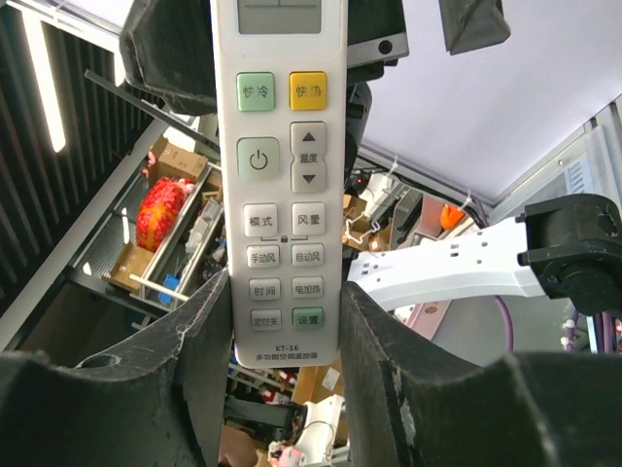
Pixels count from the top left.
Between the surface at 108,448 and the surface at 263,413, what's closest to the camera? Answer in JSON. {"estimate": "surface at 108,448"}
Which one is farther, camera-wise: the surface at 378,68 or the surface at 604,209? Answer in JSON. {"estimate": "surface at 604,209"}
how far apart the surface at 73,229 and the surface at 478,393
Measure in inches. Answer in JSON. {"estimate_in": 169.2}
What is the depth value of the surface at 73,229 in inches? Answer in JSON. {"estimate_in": 147.2}
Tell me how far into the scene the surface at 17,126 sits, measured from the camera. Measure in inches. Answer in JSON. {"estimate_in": 105.6}
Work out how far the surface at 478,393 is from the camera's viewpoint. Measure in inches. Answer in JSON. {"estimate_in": 1.6}
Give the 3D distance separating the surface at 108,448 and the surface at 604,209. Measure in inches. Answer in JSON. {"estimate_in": 16.4}
